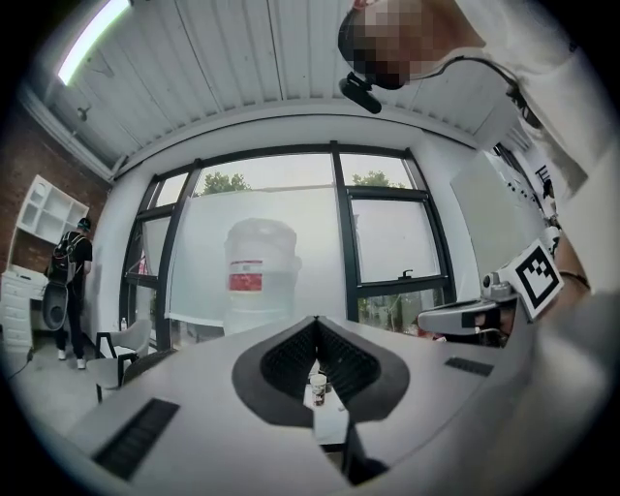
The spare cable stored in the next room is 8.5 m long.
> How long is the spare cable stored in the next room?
The spare cable is 8.5 m long.
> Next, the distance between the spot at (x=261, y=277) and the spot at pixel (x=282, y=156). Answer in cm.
150 cm.
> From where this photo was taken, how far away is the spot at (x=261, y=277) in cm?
44 cm.
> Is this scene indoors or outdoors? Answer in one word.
Indoors
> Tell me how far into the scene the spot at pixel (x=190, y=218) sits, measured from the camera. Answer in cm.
126 cm.
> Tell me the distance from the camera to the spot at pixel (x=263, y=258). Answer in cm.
46 cm.
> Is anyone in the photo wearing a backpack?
Yes, the person standing on the left is wearing one.
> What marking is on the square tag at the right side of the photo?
A black-and-white blocky square pattern
